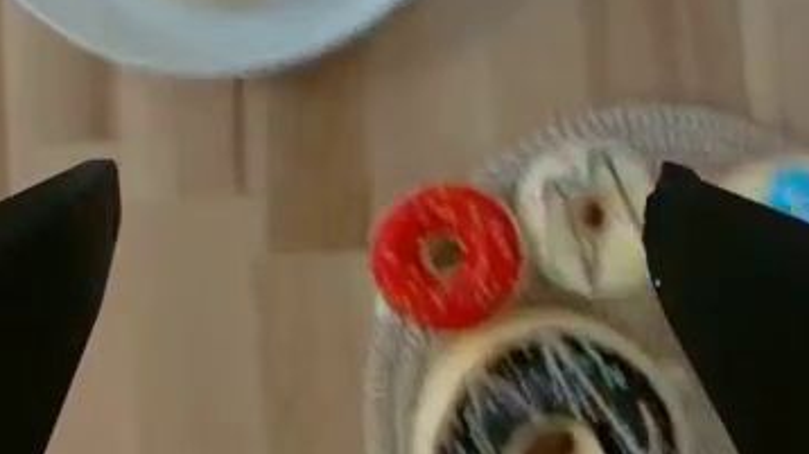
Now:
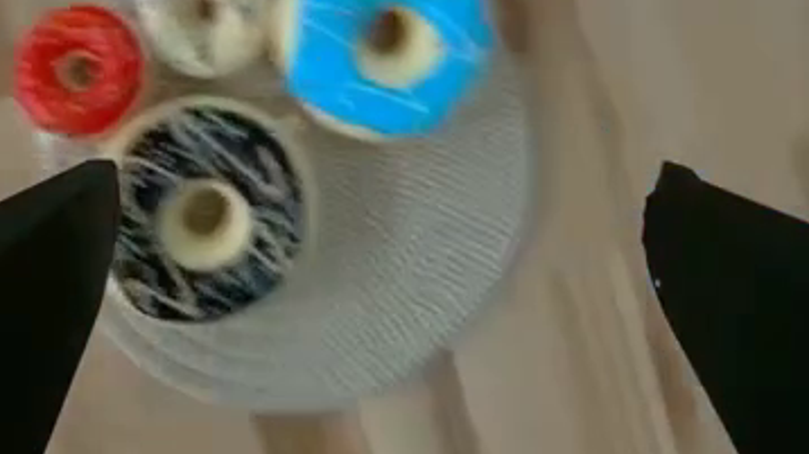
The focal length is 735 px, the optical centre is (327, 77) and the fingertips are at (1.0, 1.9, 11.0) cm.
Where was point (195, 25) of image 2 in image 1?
[583, 234]
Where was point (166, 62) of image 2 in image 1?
[540, 266]
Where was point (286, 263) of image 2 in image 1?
out of view
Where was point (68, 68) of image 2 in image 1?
[433, 250]
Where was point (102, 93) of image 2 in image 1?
[467, 288]
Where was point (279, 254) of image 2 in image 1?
out of view
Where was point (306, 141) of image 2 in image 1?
[690, 406]
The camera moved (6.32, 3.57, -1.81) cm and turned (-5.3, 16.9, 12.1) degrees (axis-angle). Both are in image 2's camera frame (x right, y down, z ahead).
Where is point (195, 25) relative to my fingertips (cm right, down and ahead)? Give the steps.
In image 1: (583, 234)
Lens distortion: small
With the camera's turn undone = (583, 234) rotated by (5.3, -16.9, -12.1) degrees = (374, 126)
Shift in x = 374 - 195 = 179 px
Pixels from centre = 374 - 327 = 47 px
Depth = (focal length × move right - pixels from centre × move ahead) / shift = (735 × 6.32 - 47 × (-1.81)) / 179 = (4645.2 - (-85.07)) / 179 = 4730.27 / 179 = 26.4 cm
Right of the camera = (x - centre x) × depth / focal length = (195 - 327) × 26.4 / 735 = -4.7 cm
Down from the camera = (y - centre y) × depth / focal length = (25 - 77) × 26.4 / 735 = -1.9 cm
From the fingertips = (right, down, depth) - fingertips = (-4.7, -1.9, 26.4) - (1.0, 1.9, 11.0) = (-5.7, -3.8, 15.4) cm
Between the fingers? no
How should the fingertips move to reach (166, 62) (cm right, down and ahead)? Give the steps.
In image 1: (540, 266)
Lens distortion: small
With the camera's turn undone = (540, 266) rotated by (5.3, -16.9, -12.1) degrees = (343, 165)
Shift in x = 343 - 166 = 177 px
Pixels from centre = 343 - 327 = 16 px
Depth = (focal length × move right - pixels from centre × move ahead) / shift = (735 × 6.32 - 16 × (-1.81)) / 177 = (4645.2 - (-28.96)) / 177 = 4674.16 / 177 = 26.4 cm
Right of the camera = (x - centre x) × depth / focal length = (166 - 327) × 26.4 / 735 = -5.8 cm
Down from the camera = (y - centre y) × depth / focal length = (62 - 77) × 26.4 / 735 = -0.5 cm
From the fingertips = (right, down, depth) - fingertips = (-5.8, -0.5, 26.4) - (1.0, 1.9, 11.0) = (-6.8, -2.4, 15.4) cm
Between the fingers? no
